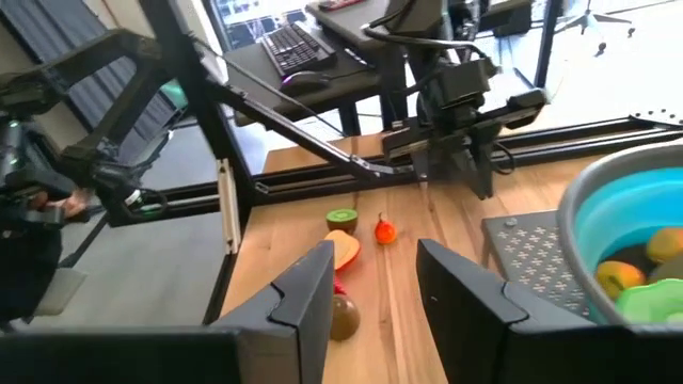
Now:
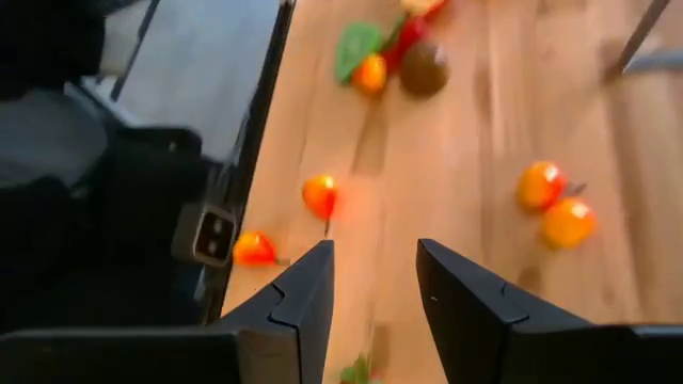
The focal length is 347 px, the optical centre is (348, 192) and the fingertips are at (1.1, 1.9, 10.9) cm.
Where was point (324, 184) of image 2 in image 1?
out of view
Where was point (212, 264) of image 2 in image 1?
out of view
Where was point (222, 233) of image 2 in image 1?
out of view
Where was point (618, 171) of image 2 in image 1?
out of view
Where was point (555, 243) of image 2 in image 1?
out of view
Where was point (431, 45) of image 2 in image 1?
[344, 298]
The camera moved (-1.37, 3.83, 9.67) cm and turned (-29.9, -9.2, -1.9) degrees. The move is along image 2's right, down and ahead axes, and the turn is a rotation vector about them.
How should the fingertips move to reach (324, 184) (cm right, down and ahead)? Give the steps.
In image 1: out of view, so can't triangulate
Estimated depth ≈ 29.8 cm
Right of the camera = (x - centre x) · depth / focal length = (324 - 348) · 29.8 / 347 = -2.1 cm
Down from the camera = (y - centre y) · depth / focal length = (184 - 192) · 29.8 / 347 = -0.7 cm
From the fingertips = (right, down, depth) - fingertips = (-2.1, -0.7, 29.8) - (1.1, 1.9, 10.9) = (-3.2, -2.6, 18.9) cm
Between the fingers? no
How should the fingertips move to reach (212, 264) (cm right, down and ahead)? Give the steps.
In image 1: out of view, so can't triangulate
Estimated depth ≈ 29.7 cm
Right of the camera = (x - centre x) · depth / focal length = (212 - 348) · 29.7 / 347 = -11.6 cm
Down from the camera = (y - centre y) · depth / focal length = (264 - 192) · 29.7 / 347 = 6.2 cm
From the fingertips = (right, down, depth) - fingertips = (-11.6, 6.2, 29.7) - (1.1, 1.9, 10.9) = (-12.7, 4.3, 18.8) cm
Between the fingers? no
